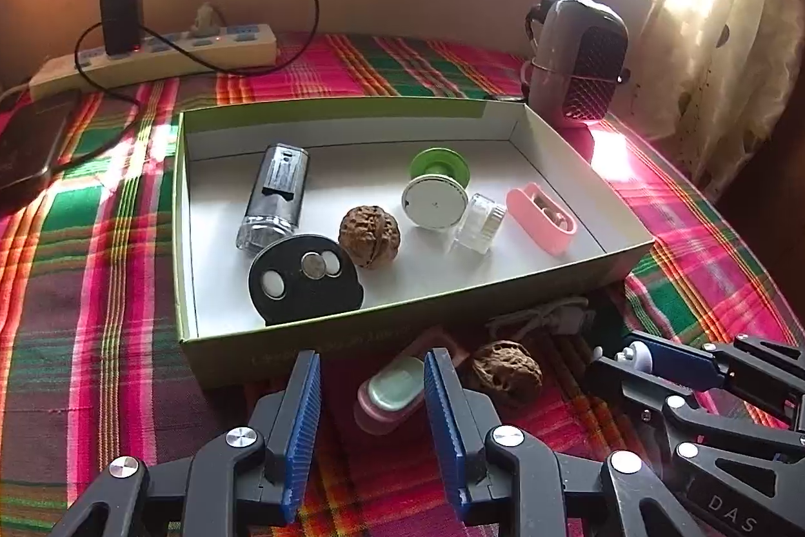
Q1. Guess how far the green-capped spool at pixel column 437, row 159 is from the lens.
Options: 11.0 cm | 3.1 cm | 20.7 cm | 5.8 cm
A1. 20.7 cm

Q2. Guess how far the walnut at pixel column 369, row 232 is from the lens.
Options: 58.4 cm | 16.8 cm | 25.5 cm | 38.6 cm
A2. 16.8 cm

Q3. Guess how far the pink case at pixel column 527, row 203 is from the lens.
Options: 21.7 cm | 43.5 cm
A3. 21.7 cm

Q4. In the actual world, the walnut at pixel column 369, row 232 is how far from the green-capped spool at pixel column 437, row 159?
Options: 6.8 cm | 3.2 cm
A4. 6.8 cm

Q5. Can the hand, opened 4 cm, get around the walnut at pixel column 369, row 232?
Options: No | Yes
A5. Yes

